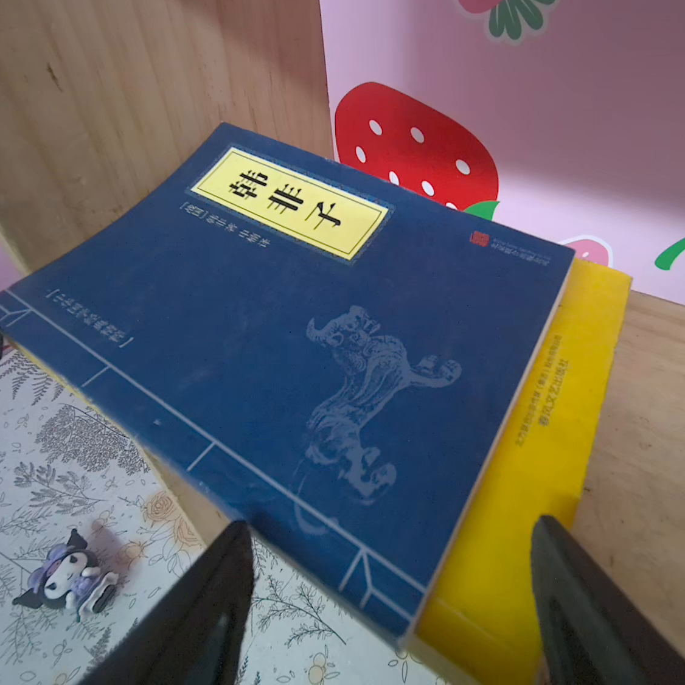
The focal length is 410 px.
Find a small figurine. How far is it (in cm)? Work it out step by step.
Position in the image: (67, 584)
Edges: (43, 565), (100, 610)
Apparent size = sqrt((100 - 43)^2 + (610 - 565)^2) = 73 px
True size ≈ 5.4 cm
Depth = focal length * true size / apparent size = 410 * 5.4 / 73 = 30.3 cm
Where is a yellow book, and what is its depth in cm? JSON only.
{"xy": [477, 625], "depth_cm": 8.8}
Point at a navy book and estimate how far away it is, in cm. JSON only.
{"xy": [298, 323], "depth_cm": 13.8}
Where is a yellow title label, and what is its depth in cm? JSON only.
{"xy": [326, 217], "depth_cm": 17.0}
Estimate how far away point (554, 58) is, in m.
0.30
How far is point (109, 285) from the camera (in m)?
0.15
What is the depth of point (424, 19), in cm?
32.7
